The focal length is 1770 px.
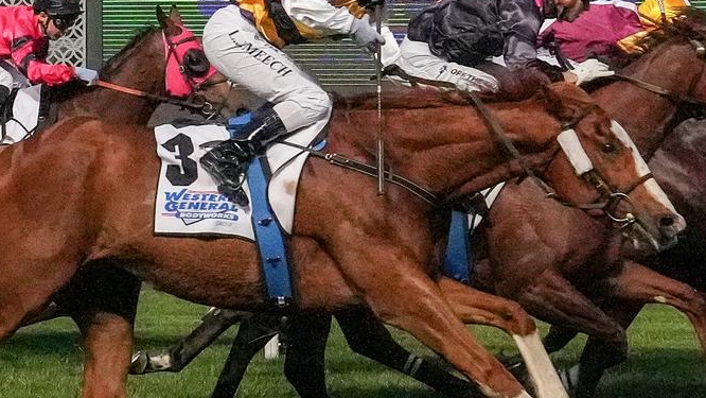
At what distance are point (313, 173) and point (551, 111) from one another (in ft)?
2.80

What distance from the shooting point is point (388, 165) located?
6.16m

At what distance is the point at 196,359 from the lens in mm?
9797

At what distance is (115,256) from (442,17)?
196cm

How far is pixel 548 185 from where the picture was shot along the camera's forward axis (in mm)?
6092

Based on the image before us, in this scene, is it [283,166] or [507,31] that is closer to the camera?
[283,166]

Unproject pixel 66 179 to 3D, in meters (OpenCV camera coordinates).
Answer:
(-0.99, -0.07, 6.10)

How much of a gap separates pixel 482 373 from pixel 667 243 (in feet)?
2.50

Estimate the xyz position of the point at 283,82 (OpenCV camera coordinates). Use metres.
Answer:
(-0.25, -0.42, 6.30)

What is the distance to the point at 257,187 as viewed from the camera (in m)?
6.11

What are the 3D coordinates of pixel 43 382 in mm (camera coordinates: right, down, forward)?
(-1543, 916, 8874)

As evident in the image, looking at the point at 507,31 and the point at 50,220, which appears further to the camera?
the point at 507,31

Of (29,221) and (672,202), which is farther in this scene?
(672,202)

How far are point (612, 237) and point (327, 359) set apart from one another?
3.25 meters

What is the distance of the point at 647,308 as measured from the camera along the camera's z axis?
43.3ft

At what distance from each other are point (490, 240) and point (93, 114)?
266 cm

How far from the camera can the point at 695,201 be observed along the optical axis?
760cm

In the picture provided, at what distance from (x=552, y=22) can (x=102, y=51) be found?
6.80 meters

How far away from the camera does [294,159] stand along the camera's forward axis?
20.2ft

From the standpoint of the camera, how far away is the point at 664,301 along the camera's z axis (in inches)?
283

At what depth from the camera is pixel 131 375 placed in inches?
355
